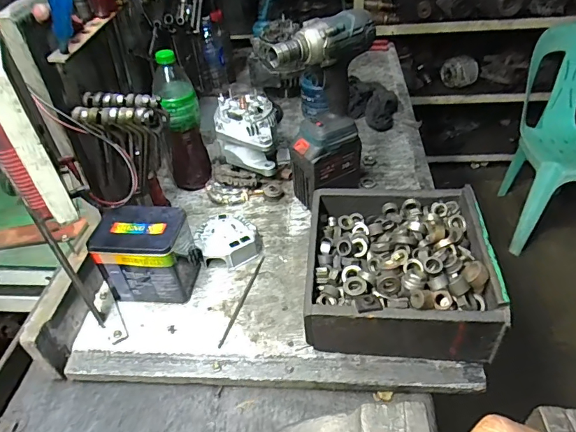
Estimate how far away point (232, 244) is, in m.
0.733
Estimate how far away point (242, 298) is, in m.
0.672
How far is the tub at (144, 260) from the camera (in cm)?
67.0
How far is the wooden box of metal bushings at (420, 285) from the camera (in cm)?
63.3
